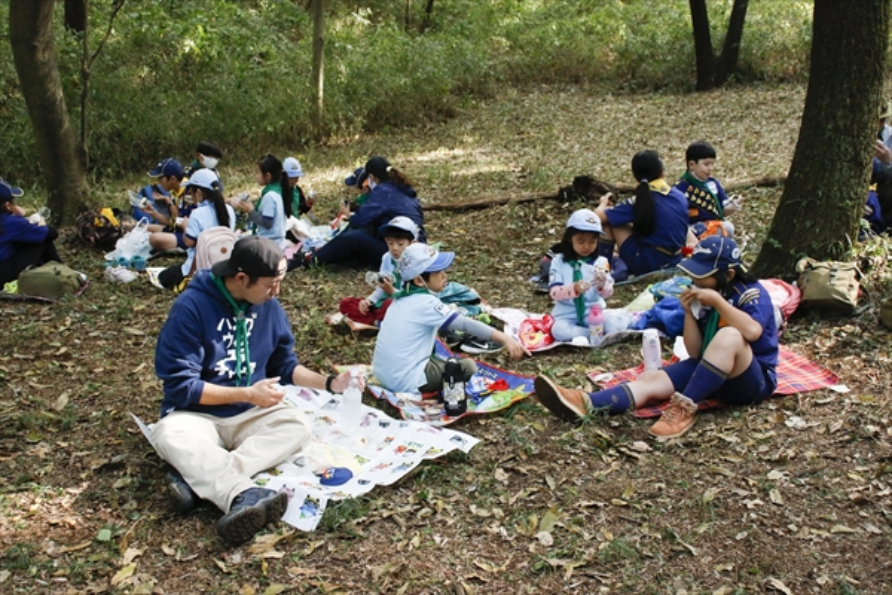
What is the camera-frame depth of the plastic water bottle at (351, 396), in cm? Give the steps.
Opposite edges: (352, 370), (350, 428)
Actual size across the line of sight ~ 33.2 cm
Size in pixels = sqrt((352 - 350)**2 + (428 - 370)**2) = 58 px
Focal length ~ 860 px
Distance from the camera = focal length * actual size / size in pixels = 860 * 33.2 / 58 = 492.3 cm
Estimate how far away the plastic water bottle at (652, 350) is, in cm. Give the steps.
Opposite edges: (649, 328), (653, 370)
Actual size across the line of sight ~ 26.2 cm
Size in pixels = sqrt((653 - 649)**2 + (370 - 328)**2) = 42 px
Distance from the camera = focal length * actual size / size in pixels = 860 * 26.2 / 42 = 536.5 cm
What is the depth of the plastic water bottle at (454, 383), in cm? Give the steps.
Opposite edges: (452, 358), (455, 416)
Actual size across the line of sight ~ 35.0 cm
Size in pixels = sqrt((455 - 452)**2 + (416 - 358)**2) = 58 px
Distance from the camera = focal length * actual size / size in pixels = 860 * 35.0 / 58 = 519.0 cm
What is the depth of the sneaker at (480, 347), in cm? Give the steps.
Opposite edges: (460, 343), (500, 351)
Actual size across the line of sight ~ 30.0 cm
Size in pixels = sqrt((500 - 460)**2 + (351 - 343)**2) = 41 px
Distance from the camera = focal length * actual size / size in pixels = 860 * 30.0 / 41 = 629.3 cm
